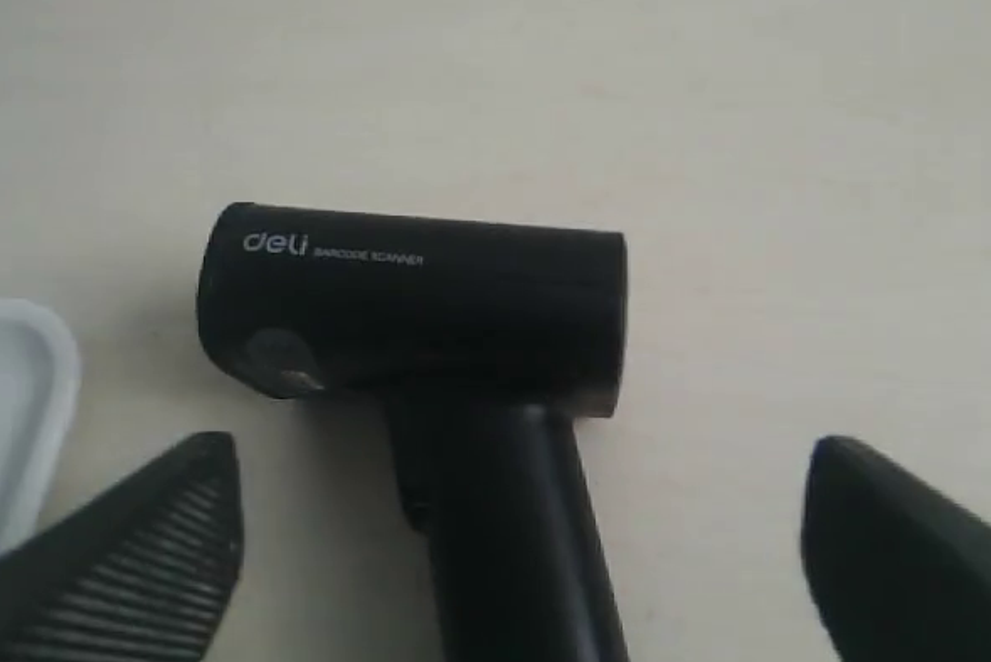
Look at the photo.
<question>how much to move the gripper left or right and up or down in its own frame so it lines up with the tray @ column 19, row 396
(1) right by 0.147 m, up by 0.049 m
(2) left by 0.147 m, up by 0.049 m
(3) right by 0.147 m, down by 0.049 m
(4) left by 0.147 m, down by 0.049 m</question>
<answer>4</answer>
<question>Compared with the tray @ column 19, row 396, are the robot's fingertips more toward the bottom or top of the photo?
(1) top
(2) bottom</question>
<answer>2</answer>
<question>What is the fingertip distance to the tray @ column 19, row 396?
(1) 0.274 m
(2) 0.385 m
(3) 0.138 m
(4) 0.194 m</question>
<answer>4</answer>
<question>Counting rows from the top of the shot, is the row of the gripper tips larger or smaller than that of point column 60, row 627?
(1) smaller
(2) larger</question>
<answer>1</answer>
